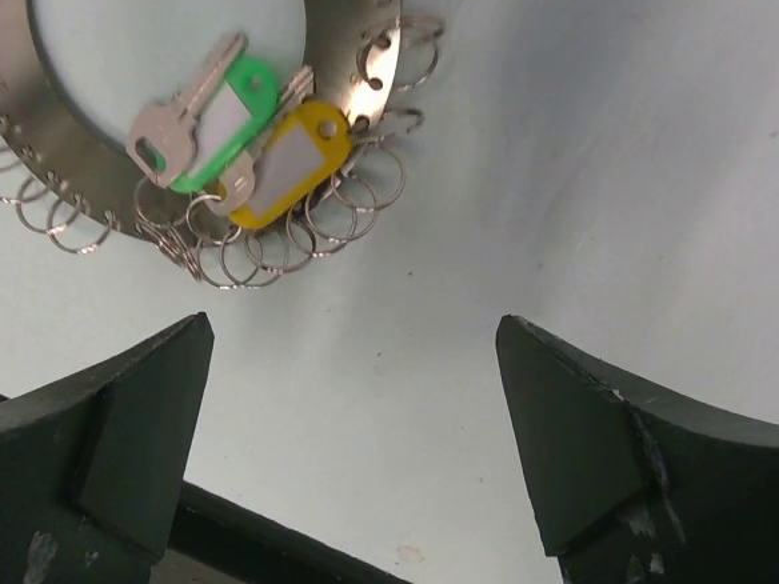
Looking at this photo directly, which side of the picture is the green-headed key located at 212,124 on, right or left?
left
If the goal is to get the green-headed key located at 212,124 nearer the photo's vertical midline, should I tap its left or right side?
left
